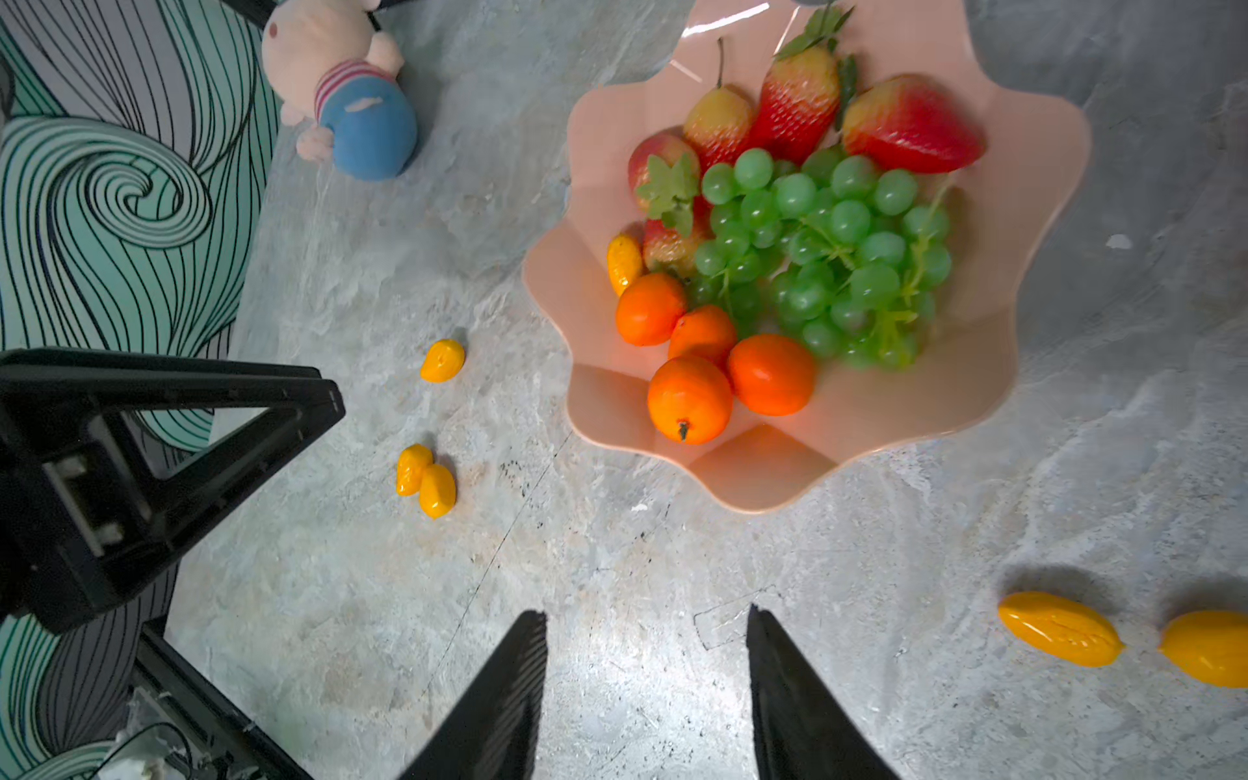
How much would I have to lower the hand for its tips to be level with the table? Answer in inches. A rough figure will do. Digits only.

7

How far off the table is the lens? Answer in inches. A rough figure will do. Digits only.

10

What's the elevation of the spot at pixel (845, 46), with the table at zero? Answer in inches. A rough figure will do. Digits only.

2

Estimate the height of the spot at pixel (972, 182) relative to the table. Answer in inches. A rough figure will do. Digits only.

2

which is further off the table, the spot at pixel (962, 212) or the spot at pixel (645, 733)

spot at pixel (962, 212)

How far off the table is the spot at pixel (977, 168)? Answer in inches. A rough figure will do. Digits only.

2

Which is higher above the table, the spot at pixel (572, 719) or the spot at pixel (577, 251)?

spot at pixel (577, 251)

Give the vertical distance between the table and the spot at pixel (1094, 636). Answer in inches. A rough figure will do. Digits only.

1

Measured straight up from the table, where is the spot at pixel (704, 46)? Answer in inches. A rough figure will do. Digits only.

2

